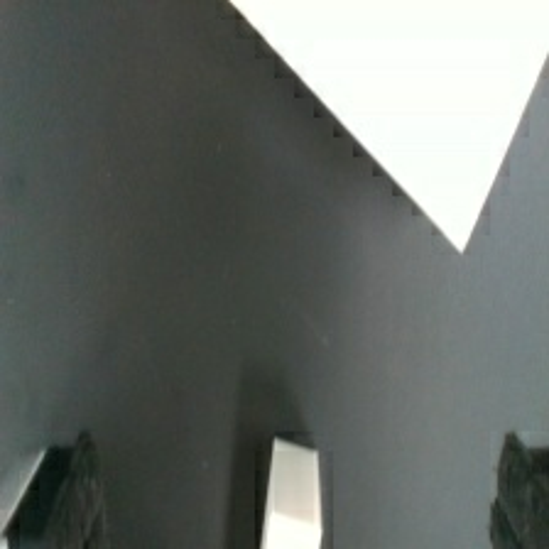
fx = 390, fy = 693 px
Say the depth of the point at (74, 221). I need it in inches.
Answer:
6.5 inches
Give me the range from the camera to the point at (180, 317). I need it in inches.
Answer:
6.7 inches
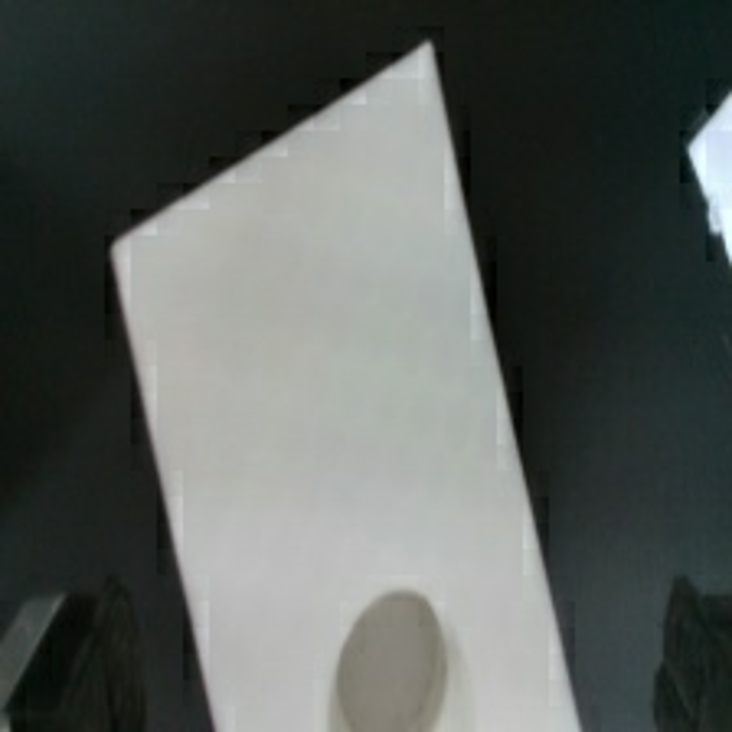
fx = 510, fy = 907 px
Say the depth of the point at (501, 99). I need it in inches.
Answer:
5.0 inches
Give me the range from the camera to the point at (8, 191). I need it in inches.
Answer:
4.6 inches
